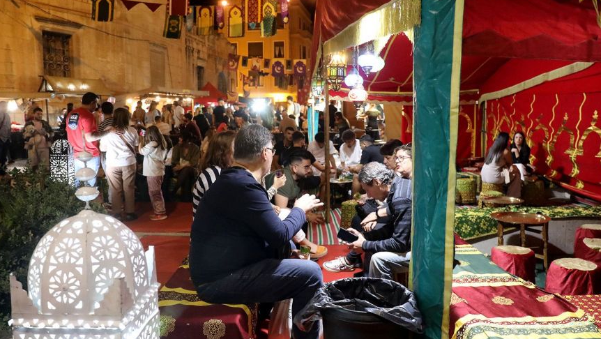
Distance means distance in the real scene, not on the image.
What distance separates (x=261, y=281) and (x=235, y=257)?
0.79ft

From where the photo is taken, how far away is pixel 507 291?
3.24m

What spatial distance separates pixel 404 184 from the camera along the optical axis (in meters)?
3.81

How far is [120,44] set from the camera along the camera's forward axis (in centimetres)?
1836

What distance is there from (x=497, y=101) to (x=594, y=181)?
3.96 meters

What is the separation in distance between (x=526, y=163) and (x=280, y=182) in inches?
255

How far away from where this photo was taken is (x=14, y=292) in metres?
1.79

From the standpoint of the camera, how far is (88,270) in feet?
6.01

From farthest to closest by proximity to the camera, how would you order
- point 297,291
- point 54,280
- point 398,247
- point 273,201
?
point 273,201 > point 398,247 > point 297,291 > point 54,280

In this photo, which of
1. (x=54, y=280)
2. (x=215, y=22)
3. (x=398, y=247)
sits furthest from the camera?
(x=215, y=22)

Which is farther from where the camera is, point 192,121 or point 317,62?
point 192,121

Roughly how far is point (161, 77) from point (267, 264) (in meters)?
20.8

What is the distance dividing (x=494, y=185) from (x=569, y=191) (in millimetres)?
1416

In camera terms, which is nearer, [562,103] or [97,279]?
[97,279]

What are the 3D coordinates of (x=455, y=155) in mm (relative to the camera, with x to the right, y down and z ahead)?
(908, -84, 2552)

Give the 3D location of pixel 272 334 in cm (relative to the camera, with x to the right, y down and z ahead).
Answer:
(-22, 133, 358)

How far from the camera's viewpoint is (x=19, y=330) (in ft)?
5.91

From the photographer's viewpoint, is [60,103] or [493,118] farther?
[60,103]

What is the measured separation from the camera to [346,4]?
397 centimetres

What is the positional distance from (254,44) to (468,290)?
44.0m

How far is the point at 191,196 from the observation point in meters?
9.29

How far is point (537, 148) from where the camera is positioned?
28.3 feet

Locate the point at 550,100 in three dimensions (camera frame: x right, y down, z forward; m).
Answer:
(4.65, -1.28, 8.08)
